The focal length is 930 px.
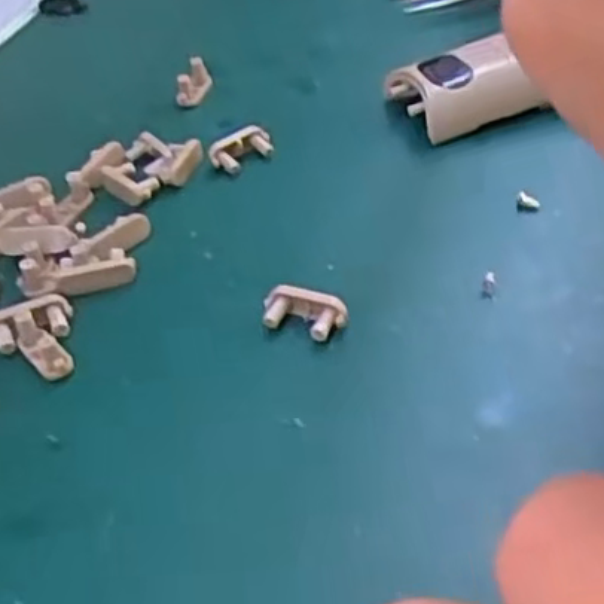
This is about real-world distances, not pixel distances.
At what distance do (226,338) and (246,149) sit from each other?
0.251 ft

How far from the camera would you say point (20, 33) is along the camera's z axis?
0.36 meters

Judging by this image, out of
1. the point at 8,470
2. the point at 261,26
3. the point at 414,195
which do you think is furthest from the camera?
the point at 261,26

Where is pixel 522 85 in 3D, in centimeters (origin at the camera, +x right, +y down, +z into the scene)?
(6.4, -6.3, 26.7)

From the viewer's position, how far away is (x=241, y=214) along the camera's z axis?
253 mm

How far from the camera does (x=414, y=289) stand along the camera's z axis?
22.5 centimetres

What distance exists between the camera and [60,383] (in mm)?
210

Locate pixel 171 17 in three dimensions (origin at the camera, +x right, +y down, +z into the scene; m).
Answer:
(-0.050, -0.109, 0.362)

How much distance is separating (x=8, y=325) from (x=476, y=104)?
0.14m

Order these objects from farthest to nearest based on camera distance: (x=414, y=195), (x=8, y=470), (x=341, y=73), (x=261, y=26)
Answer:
(x=261, y=26)
(x=341, y=73)
(x=414, y=195)
(x=8, y=470)

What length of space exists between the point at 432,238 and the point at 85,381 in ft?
0.30

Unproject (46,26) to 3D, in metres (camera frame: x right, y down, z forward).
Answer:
(-0.098, -0.106, 0.367)

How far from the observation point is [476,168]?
25.7 cm

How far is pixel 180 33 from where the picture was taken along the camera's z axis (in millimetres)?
354

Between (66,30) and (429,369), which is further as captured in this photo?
(66,30)

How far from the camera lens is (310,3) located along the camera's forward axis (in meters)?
0.36

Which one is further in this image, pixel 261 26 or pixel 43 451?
pixel 261 26

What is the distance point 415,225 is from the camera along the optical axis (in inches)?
9.59

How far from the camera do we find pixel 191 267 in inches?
9.38

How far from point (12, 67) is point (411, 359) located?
0.699ft

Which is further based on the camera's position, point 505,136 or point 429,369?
point 505,136

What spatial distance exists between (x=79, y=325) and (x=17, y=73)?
0.16 metres

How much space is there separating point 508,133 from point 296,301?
0.10m
